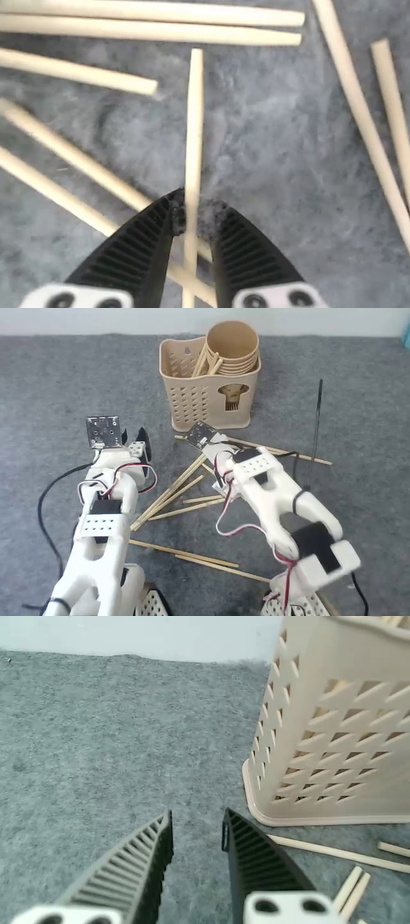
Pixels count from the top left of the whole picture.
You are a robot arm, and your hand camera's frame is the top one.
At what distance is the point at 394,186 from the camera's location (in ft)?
0.429

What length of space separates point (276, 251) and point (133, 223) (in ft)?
0.164

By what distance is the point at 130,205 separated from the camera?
0.124m

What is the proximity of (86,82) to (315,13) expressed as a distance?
8.9cm

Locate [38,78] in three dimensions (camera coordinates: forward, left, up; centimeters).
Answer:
(10.8, 6.4, 2.8)

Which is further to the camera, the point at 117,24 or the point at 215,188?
the point at 215,188

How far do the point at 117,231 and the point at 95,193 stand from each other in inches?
1.14

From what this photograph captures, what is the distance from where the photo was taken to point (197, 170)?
0.119 m

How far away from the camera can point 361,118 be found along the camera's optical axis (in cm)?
12.1

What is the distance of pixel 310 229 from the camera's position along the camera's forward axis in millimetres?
134

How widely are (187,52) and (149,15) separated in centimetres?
1.8

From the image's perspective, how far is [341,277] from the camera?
0.144 metres

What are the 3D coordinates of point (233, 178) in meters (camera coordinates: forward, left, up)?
(0.124, -0.010, -0.010)

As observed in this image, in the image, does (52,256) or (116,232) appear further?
(52,256)

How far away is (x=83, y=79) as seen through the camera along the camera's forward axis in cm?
10.6

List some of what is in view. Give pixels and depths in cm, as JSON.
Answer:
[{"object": "single chopstick", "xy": [193, 115], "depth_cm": 11.3}]

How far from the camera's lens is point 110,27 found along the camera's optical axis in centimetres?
10.3
